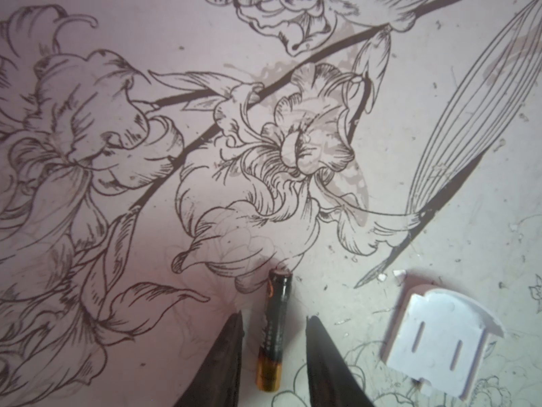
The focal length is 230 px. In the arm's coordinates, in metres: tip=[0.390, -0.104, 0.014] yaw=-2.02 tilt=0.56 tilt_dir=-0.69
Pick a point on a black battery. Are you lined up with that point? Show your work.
Black battery: pixel (274, 331)
Where the gripper would land: (271, 331)
Offset right in the picture: about 0.001 m
Offset up in the picture: about 0.002 m
Picture right, in the arm's axes = (cos(yaw), sin(yaw)) = (cos(-2.02), sin(-2.02)) = (-0.434, -0.901)
Picture up, in the arm's axes = (-sin(yaw), cos(yaw)) = (0.901, -0.434)
Move = offset right * picture right + offset up * picture up = 0.001 * (-0.434, -0.901) + 0.002 * (0.901, -0.434) = (0.001, -0.002) m
New position = tip + move = (0.390, -0.104) + (0.001, -0.002) = (0.391, -0.106) m
Distance to move = sqrt(0.001^2 + (-0.002)^2) = 0.002 m
Lined up (within 0.02 m)? 0.002 < 0.02, so yes
